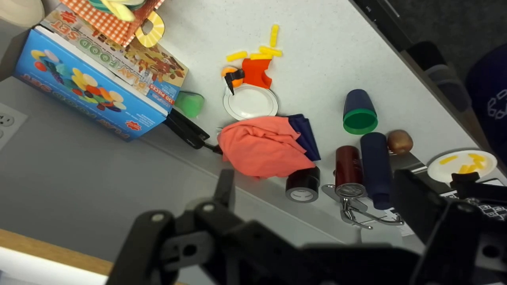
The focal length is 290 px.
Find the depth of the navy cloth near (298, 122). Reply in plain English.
Seen from the camera, the navy cloth near (298, 122) lies at a depth of 836 millimeters.

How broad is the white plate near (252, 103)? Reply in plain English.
The true width of the white plate near (252, 103) is 148 millimeters.

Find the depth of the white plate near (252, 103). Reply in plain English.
The white plate near (252, 103) sits 800 millimeters from the camera.

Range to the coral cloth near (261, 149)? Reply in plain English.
The depth of the coral cloth near (261, 149) is 894 millimeters.

